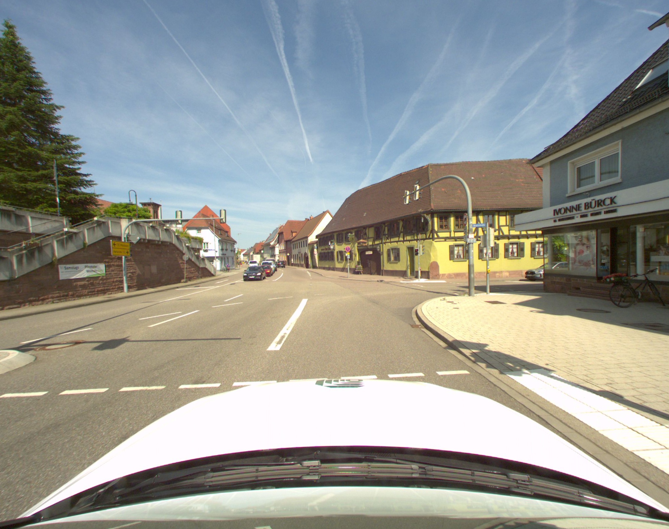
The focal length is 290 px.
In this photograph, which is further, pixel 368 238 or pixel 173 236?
pixel 368 238

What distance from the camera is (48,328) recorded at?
8286 millimetres

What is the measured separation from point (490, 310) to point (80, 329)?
38.4ft

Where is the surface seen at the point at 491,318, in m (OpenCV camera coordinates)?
(4.15, 1.42, 7.65)

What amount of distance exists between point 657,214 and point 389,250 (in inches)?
940

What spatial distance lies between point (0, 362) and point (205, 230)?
162 feet

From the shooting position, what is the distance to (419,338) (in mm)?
6380

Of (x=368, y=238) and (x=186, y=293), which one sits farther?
(x=368, y=238)

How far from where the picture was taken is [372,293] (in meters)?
16.4

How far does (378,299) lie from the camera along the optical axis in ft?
44.8

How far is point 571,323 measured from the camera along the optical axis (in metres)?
6.72

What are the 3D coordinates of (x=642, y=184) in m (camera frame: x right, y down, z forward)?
(10.13, -2.59, 9.57)

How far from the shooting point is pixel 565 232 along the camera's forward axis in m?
12.5

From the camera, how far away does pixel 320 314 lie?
9.90 meters

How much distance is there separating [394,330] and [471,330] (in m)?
1.71

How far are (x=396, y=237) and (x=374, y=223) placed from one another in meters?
4.29

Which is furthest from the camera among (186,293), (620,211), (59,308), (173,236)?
(173,236)

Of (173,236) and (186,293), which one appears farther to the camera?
(173,236)

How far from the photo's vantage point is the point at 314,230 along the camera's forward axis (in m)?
57.7

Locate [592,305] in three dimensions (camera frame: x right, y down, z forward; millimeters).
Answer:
(8405, 1304, 9433)

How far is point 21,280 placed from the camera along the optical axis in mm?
13798

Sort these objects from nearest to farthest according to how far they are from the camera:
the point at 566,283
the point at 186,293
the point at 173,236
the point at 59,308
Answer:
the point at 566,283
the point at 59,308
the point at 186,293
the point at 173,236

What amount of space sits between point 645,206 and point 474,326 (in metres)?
6.84
